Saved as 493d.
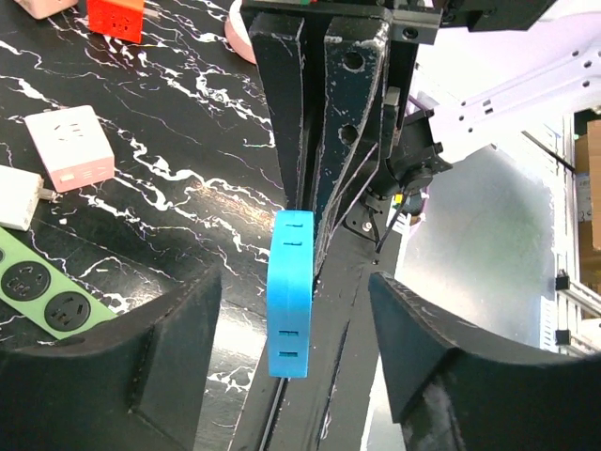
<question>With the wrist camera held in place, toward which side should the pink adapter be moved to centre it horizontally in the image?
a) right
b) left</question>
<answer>a)</answer>
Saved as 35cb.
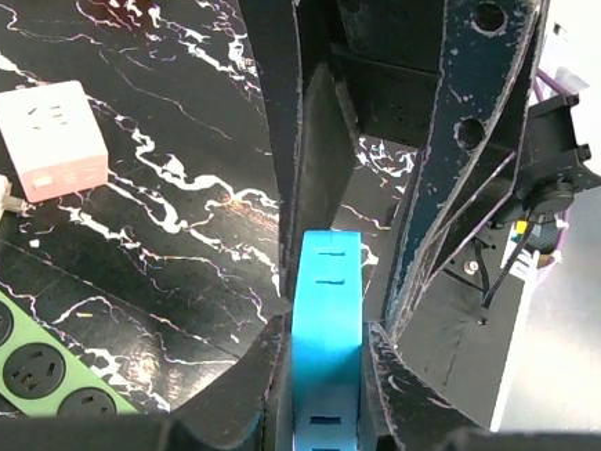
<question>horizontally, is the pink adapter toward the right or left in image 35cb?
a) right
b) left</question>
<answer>b)</answer>
